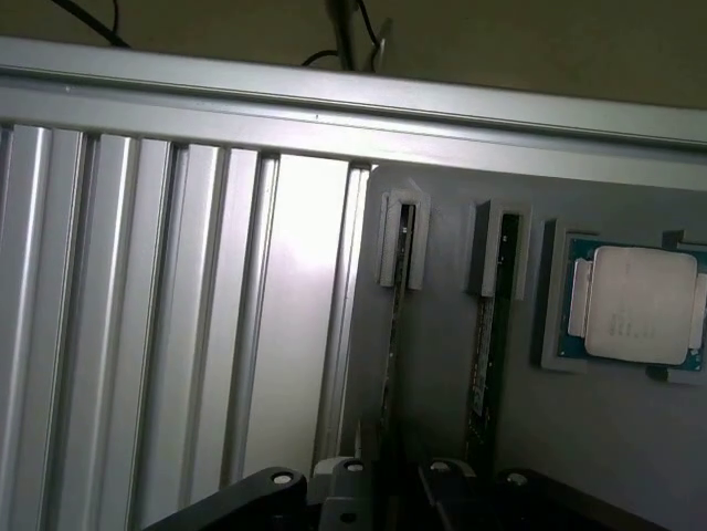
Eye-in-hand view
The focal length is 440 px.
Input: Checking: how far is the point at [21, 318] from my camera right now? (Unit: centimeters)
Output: 19.1
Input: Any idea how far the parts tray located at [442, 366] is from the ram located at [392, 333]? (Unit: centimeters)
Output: 2.7
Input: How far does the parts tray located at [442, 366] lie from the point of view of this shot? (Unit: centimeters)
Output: 17.6
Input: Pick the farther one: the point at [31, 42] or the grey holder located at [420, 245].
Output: point at [31, 42]
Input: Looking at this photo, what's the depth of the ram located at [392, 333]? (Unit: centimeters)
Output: 16.8
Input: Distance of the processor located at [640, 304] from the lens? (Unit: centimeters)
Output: 15.9
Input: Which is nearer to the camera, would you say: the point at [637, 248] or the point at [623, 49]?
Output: point at [637, 248]
